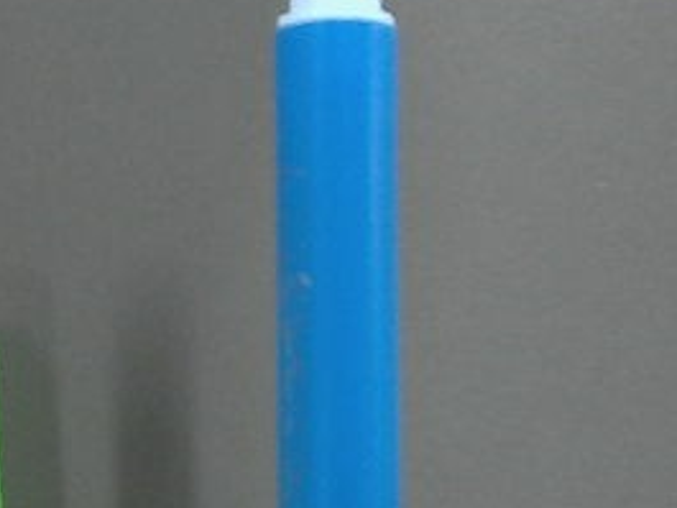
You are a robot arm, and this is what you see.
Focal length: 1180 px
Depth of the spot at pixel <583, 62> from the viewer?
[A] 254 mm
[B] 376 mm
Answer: [A] 254 mm
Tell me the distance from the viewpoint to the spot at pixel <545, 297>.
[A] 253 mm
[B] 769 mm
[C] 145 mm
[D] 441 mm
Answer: [A] 253 mm
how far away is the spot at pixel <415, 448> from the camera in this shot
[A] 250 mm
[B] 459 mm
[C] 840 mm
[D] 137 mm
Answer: [A] 250 mm
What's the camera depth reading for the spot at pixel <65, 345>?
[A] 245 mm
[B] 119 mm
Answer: [A] 245 mm
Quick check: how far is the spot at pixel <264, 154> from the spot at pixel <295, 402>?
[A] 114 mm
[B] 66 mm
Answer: [A] 114 mm
